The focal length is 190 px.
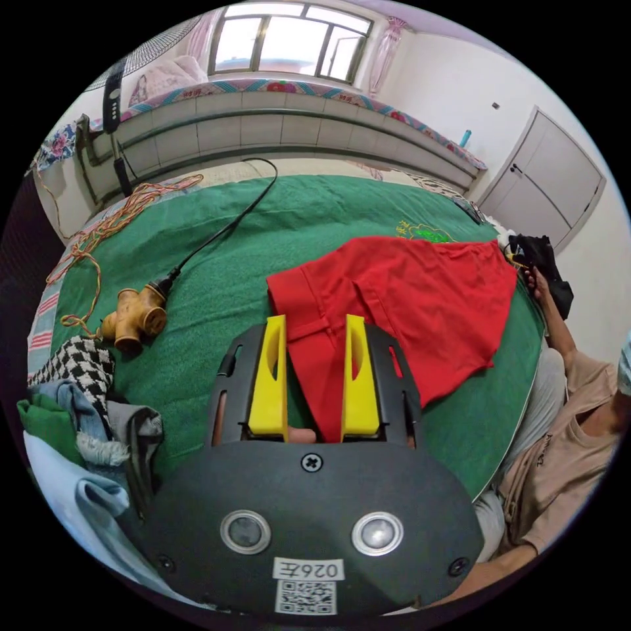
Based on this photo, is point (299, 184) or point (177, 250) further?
point (299, 184)

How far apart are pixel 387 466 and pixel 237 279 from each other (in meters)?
0.23

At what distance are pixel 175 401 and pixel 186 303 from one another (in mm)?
115

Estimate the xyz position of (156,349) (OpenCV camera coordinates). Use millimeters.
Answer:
(-185, 32, 163)

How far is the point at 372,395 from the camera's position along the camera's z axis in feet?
0.24

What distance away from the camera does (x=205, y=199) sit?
0.27 meters

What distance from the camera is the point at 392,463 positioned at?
0.04m

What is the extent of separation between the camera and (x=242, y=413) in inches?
2.57

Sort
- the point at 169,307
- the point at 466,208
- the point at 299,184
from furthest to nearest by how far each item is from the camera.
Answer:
1. the point at 466,208
2. the point at 299,184
3. the point at 169,307

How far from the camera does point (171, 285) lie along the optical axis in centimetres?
19.5

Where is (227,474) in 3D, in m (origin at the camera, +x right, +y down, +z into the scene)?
(-0.027, 0.047, 0.040)

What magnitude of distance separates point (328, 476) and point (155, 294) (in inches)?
9.56

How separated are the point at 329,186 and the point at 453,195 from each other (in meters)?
0.84

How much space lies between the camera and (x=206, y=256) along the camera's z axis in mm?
233

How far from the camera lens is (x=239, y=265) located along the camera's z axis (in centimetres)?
23.0

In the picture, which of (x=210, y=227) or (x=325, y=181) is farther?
(x=325, y=181)

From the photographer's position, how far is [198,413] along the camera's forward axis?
0.14 metres

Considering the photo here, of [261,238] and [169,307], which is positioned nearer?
[169,307]

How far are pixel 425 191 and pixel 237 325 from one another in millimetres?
758

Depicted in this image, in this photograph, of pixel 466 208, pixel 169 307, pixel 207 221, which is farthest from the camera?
pixel 466 208

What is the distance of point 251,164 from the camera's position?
0.39 metres

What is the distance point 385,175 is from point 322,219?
0.48 metres

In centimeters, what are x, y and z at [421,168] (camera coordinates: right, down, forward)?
(88.5, -128.7, 109.1)
